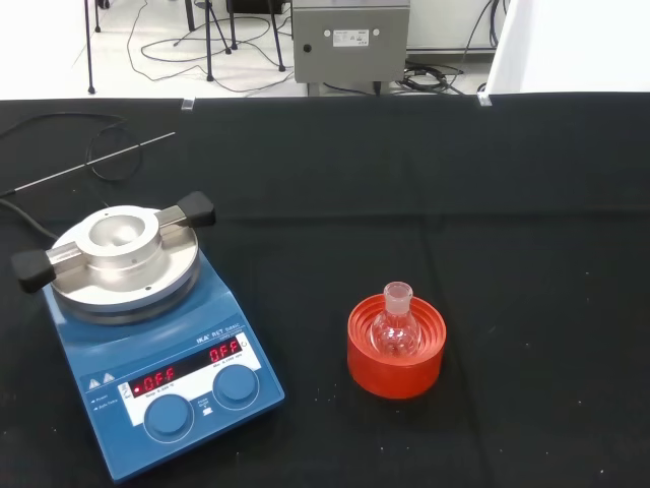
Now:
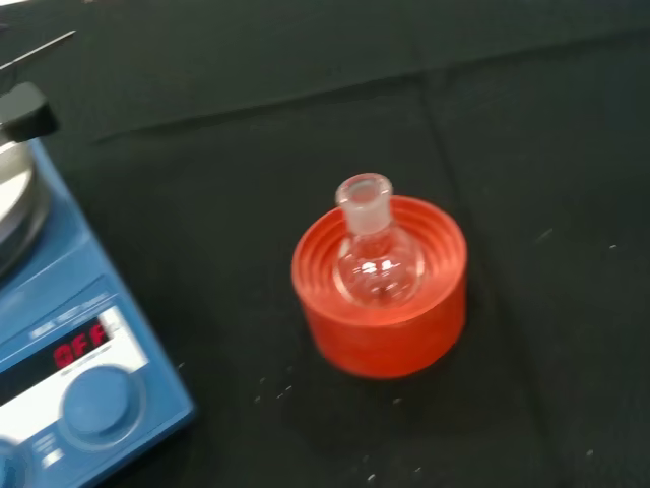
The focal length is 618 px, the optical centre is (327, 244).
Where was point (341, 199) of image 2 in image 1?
[384, 292]
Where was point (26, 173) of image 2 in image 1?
[196, 245]
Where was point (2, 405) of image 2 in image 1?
[180, 378]
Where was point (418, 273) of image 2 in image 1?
[418, 341]
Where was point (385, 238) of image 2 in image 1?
[403, 318]
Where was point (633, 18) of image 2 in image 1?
[559, 202]
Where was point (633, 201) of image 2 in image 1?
[541, 319]
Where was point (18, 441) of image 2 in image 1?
[189, 399]
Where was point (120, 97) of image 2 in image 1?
[216, 191]
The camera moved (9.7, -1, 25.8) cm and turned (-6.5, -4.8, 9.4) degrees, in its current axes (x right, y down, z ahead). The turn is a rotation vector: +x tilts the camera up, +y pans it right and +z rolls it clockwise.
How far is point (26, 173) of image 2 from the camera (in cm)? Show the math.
In image 1: (196, 245)
Lens distortion: small
Corrected for the turn = (196, 245) rotated by (6.5, 4.8, -9.4) degrees = (245, 192)
Shift in x = 245 − 26 = 219 px
Pixels from centre = 245 − 327 = -82 px
Depth = (focal length × move right − pixels from centre × move ahead) ÷ shift = (618 × 9.7 − (-82) × 25.8) ÷ 219 = (5994.6 − (-2115.6)) ÷ 219 = 8110.2 ÷ 219 = 37.0 cm
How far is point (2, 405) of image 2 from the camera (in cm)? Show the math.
In image 1: (180, 378)
Lens distortion: small
Corrected for the turn = (180, 378) rotated by (6.5, 4.8, -9.4) degrees = (253, 322)
Shift in x = 253 − 2 = 251 px
Pixels from centre = 253 − 327 = -74 px
Depth = (focal length × move right − pixels from centre × move ahead) ÷ shift = (618 × 9.7 − (-74) × 25.8) ÷ 251 = (5994.6 − (-1909.2)) ÷ 251 = 7903.8 ÷ 251 = 31.5 cm
